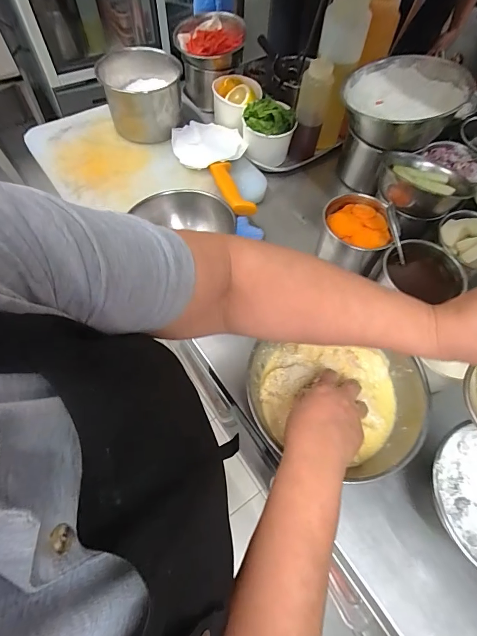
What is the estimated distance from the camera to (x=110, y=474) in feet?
0.641

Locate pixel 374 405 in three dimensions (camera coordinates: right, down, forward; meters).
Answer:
(0.179, 0.115, 0.445)

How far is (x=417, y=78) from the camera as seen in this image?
62.2cm

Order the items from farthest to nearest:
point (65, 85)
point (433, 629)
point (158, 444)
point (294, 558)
1. point (65, 85)
2. point (433, 629)
3. point (294, 558)
4. point (158, 444)

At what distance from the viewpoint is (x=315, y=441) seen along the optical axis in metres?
0.328

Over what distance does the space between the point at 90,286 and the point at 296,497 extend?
9.71 inches

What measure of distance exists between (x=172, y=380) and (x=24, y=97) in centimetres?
173.3

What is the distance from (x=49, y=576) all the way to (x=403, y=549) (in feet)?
1.367

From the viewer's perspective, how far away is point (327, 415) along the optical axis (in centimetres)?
34.6

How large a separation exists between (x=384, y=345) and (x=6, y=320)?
0.919 ft

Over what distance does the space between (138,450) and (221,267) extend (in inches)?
6.29

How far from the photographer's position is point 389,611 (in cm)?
37.3

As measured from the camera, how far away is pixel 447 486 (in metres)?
0.435

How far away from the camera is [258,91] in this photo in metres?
0.706

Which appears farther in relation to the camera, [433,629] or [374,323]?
[433,629]

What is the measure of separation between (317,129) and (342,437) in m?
0.595

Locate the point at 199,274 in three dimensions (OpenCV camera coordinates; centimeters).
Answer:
(-3.3, -3.7, 29.6)

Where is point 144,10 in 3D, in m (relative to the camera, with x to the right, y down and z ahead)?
(-0.303, -0.998, 1.139)

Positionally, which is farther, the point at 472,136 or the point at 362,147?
the point at 472,136

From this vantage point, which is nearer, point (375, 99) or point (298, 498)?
point (298, 498)

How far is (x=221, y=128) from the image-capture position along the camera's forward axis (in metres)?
0.709

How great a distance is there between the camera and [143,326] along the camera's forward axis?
0.248 metres

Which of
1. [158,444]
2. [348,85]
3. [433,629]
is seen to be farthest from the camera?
[348,85]
